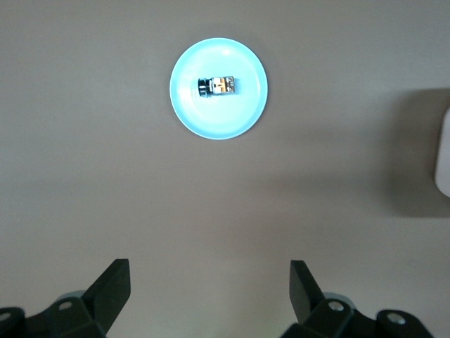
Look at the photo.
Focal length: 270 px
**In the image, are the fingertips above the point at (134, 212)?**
No.

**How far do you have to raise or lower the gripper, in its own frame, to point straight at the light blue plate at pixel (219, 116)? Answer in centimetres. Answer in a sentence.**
Move the gripper 13.8 cm up.

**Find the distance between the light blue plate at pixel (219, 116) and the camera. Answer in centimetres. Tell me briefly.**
53.9 cm.

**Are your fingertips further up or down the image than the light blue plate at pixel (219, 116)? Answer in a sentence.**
In the image, the fingertips appear further down.

